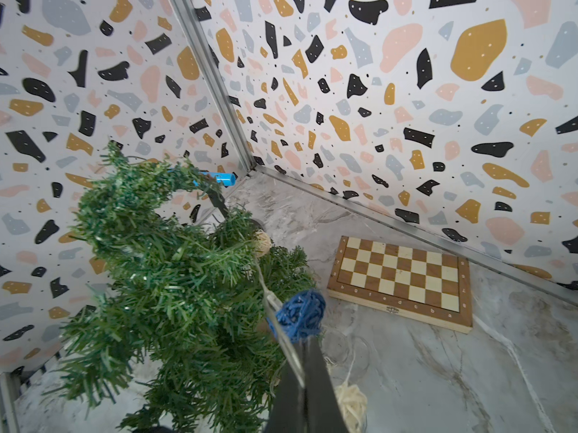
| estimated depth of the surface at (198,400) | 22.2 cm |
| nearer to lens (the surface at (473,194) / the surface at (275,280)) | the surface at (275,280) |
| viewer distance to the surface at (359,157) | 53.2 cm |
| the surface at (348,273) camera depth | 46.7 cm |
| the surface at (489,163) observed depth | 36.5 cm |
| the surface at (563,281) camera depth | 40.2 cm |
